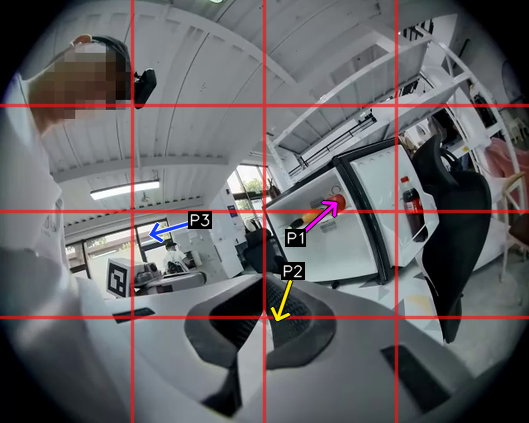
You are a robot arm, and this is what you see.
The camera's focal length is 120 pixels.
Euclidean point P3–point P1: 4.10 metres
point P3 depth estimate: 2.68 metres
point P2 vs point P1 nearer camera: point P2
